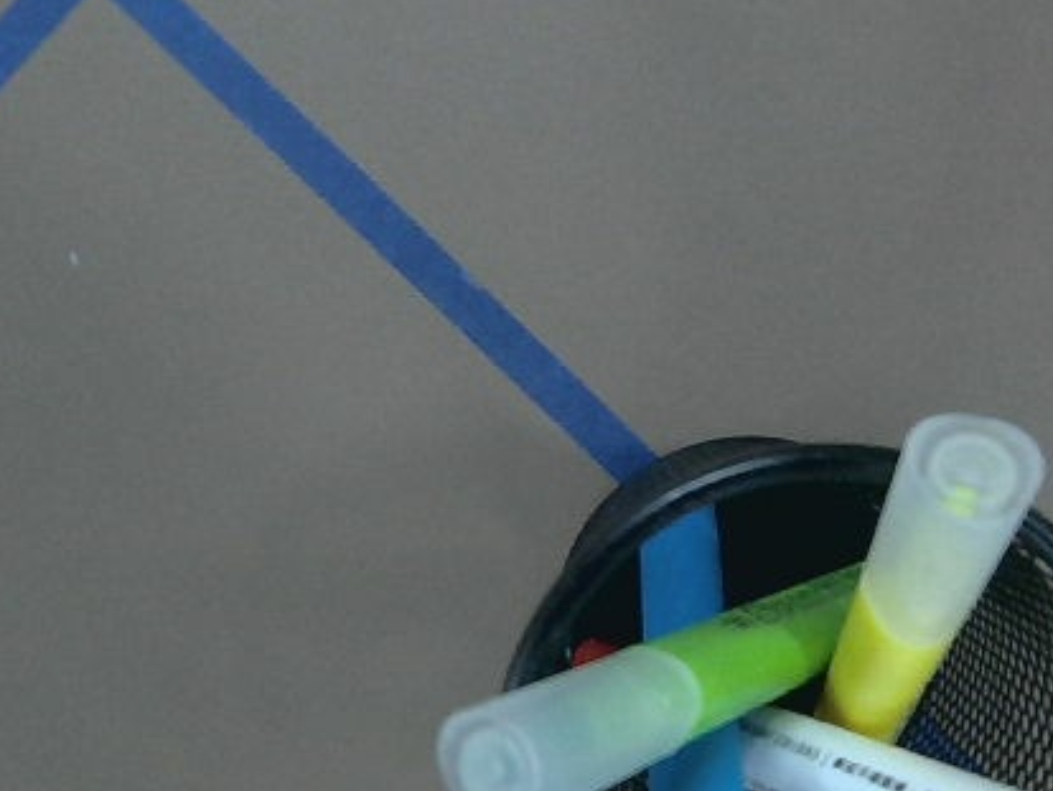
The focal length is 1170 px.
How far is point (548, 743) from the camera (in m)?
0.140
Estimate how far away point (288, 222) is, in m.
0.246
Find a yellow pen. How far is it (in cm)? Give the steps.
Position in the image: (967, 479)
Endpoints: (868, 555), (981, 594)
Size in pixels = sqrt((981 - 868)**2 + (594 - 555)**2) = 120 px
Real size ~ 1.5 cm
Distance = focal length * real size / size in pixels = 1170 * 1.5 / 120 = 14.6 cm
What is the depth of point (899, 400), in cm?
25.0
